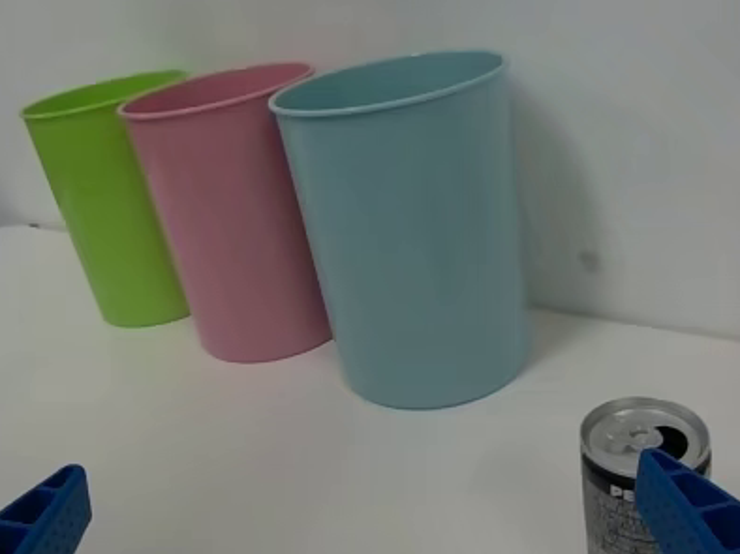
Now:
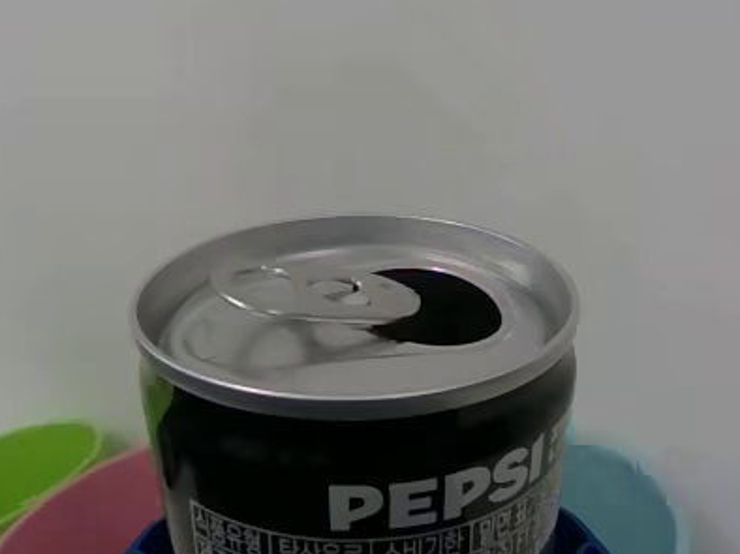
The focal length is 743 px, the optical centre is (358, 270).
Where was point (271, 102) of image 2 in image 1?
out of view
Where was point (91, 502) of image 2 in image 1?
[177, 95]
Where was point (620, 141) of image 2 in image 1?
out of view
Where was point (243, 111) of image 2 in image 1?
out of view
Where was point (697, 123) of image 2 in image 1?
out of view
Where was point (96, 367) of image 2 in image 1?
[184, 24]
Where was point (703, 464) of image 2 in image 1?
[549, 67]
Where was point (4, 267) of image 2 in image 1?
out of view
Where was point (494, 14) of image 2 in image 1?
out of view
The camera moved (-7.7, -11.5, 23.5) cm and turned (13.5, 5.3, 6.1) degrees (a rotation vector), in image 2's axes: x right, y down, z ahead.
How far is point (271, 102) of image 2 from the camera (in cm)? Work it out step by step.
Same point in image 1: out of view, so can't triangulate
Depth ≈ 38.4 cm
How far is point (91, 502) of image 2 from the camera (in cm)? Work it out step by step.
Same point in image 1: (177, 95)
Lens distortion: small
Without the rotation = (177, 95) rotated by (-13.5, -5.3, -6.1) degrees = (99, 294)
Disparity in y = 294 - 502 = -208 px
Pixels from centre = 294 - 270 = 24 px
Depth = (focal length · move down - pixels from centre · move ahead) / disparity = (743 · (-11.5) - 24 · 23.5) / (-208) = (-8544.5 - 564) / (-208) = -9108.5 / (-208) = 43.8 cm
